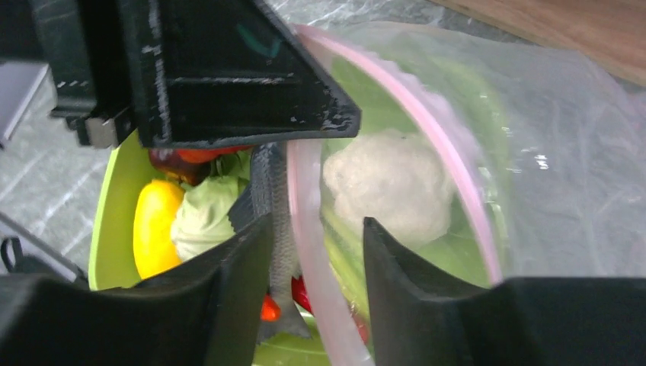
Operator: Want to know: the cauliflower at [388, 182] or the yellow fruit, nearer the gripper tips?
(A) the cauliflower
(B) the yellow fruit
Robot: (A) the cauliflower
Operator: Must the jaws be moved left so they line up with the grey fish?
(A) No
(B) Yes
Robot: (B) Yes
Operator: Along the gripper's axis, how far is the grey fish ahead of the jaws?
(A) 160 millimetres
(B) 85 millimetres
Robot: (B) 85 millimetres
